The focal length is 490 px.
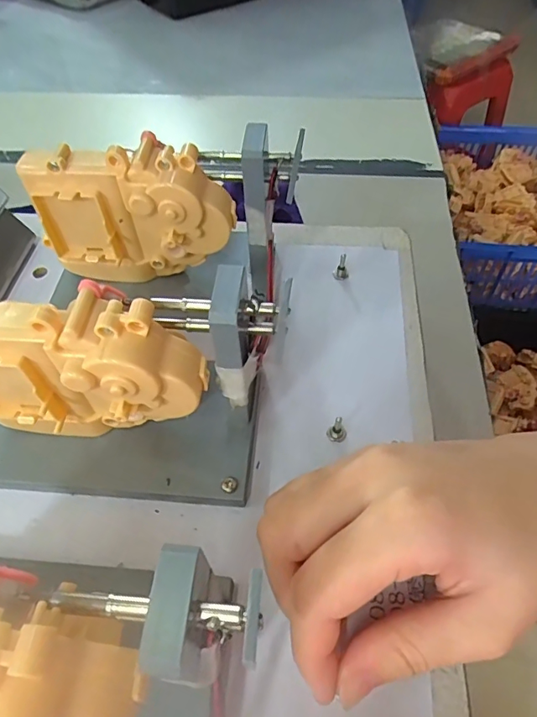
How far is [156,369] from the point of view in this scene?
0.170 meters

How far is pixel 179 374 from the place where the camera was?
0.177 metres

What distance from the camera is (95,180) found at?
22.6 cm

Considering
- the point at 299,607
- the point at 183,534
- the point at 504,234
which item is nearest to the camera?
the point at 299,607

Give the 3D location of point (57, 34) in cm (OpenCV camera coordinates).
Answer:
(-30.2, -46.3, 69.9)

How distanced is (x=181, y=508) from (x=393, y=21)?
74.6cm

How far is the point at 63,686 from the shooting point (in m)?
0.115

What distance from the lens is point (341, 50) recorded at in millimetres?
671

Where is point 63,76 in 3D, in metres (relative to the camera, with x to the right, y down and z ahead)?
(-0.264, -0.362, 0.627)

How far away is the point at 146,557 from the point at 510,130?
1.337m

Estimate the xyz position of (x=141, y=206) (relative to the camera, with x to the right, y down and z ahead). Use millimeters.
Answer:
(-58, -69, 223)

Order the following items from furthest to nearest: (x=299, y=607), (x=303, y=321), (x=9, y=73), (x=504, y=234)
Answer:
(x=504, y=234) > (x=9, y=73) > (x=303, y=321) > (x=299, y=607)

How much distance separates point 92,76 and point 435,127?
1.405ft

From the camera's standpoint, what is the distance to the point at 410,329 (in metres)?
0.262

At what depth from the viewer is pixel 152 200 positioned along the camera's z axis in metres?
0.222

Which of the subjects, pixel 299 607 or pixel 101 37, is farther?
pixel 101 37

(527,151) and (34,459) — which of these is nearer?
(34,459)

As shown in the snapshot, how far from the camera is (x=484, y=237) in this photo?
996mm

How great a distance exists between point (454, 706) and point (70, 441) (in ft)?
0.595

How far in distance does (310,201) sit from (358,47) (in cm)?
31.2

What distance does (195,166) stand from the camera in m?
0.223

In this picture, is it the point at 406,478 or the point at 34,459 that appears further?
the point at 34,459

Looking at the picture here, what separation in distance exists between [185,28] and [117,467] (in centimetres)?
72.5
